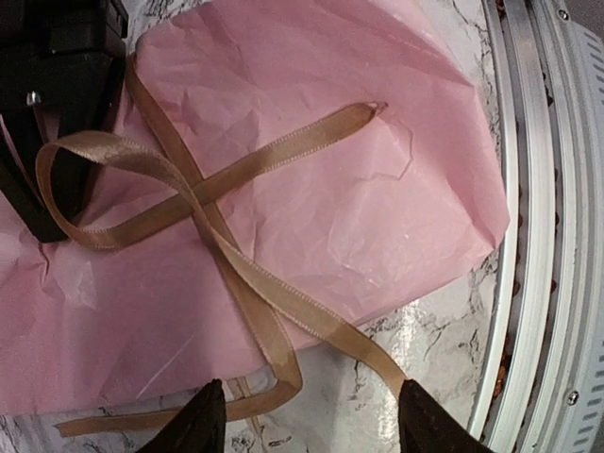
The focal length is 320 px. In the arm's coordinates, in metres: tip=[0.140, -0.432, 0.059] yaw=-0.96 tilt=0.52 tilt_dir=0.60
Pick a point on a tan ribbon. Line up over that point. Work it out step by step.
Tan ribbon: pixel (262, 296)
Going straight down, the gripper lands at: (310, 358)
Error right in the image ≈ -0.018 m
Error up in the image ≈ 0.032 m
Image right, in the arm's axes = (cos(yaw), sin(yaw)) = (cos(-0.96), sin(-0.96)) = (0.574, -0.819)
Image up, in the arm's axes = (-sin(yaw), cos(yaw)) = (0.819, 0.574)
Move = error right * image right + error up * image up = -0.018 * (0.574, -0.819) + 0.032 * (0.819, 0.574) = (0.016, 0.033) m
Target = tip + move = (0.140, -0.432) + (0.016, 0.033) = (0.156, -0.399) m
Length of the move = sqrt(0.016^2 + 0.033^2) = 0.037 m
Already lined up (within 0.02 m)? 0.037 >= 0.02, so no
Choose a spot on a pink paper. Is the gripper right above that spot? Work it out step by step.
Pink paper: pixel (374, 221)
Going straight down, the gripper lands at: (310, 358)
Error right in the image ≈ 0.023 m
Error up in the image ≈ 0.059 m
Image right, in the arm's axes = (cos(yaw), sin(yaw)) = (cos(-0.96), sin(-0.96)) = (0.574, -0.819)
Image up, in the arm's axes = (-sin(yaw), cos(yaw)) = (0.819, 0.574)
Move = error right * image right + error up * image up = 0.023 * (0.574, -0.819) + 0.059 * (0.819, 0.574) = (0.062, 0.015) m
Target = tip + move = (0.140, -0.432) + (0.062, 0.015) = (0.202, -0.417) m
Length of the move = sqrt(0.062^2 + 0.015^2) = 0.064 m
Lined up (within 0.02 m)? 0.064 >= 0.02, so no
